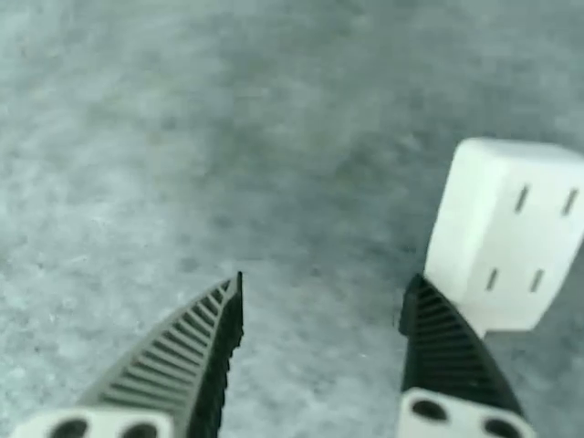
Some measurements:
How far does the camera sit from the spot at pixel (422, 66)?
Approximately 4 inches.
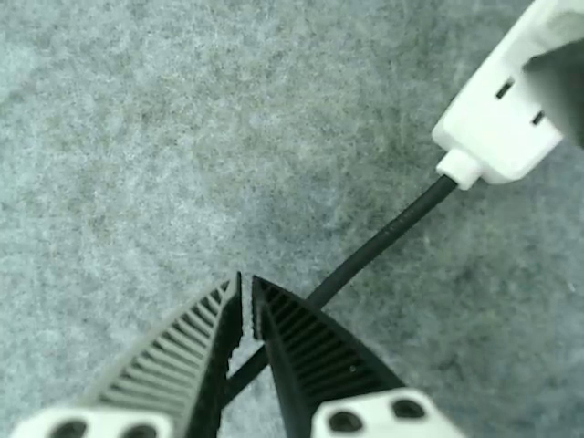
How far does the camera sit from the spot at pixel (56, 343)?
Approximately 5 inches.
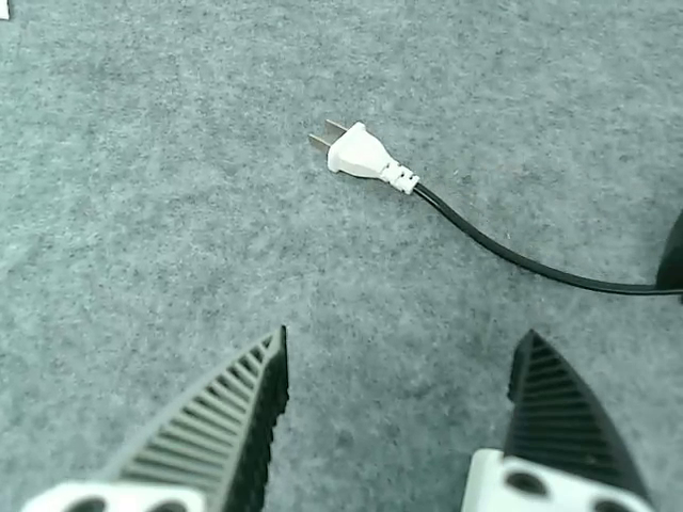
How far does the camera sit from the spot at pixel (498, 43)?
Approximately 8 inches.
